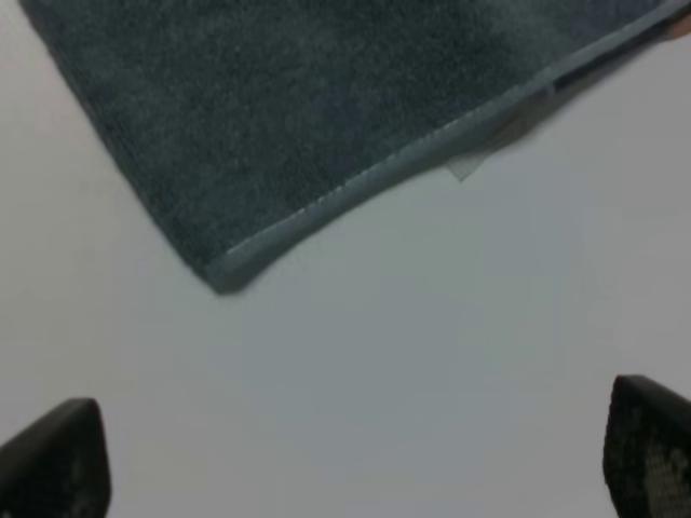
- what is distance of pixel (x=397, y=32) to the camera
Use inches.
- 9.8 inches
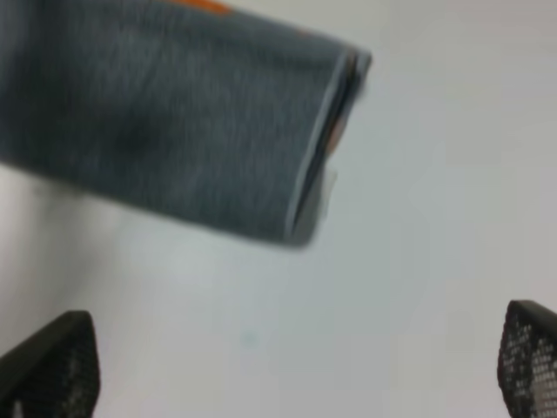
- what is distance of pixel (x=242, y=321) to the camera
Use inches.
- 14.9 inches
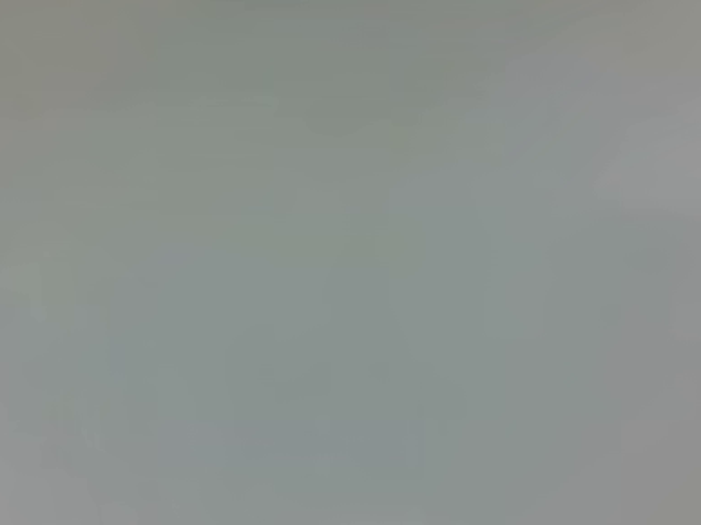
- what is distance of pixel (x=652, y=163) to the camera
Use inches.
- 20.9 inches
